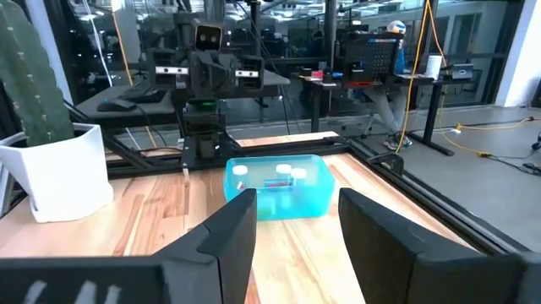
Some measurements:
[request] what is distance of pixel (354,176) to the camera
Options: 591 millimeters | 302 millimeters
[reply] 591 millimeters
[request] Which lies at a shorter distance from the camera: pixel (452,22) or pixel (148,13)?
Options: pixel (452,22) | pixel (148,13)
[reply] pixel (148,13)
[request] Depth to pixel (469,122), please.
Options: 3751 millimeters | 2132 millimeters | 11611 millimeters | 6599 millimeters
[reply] 3751 millimeters
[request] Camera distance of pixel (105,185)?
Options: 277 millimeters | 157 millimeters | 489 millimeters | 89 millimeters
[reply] 489 millimeters
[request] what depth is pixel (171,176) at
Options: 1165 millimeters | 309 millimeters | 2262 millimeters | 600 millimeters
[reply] 600 millimeters
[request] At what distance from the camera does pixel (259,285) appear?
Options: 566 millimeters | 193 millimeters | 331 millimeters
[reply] 331 millimeters
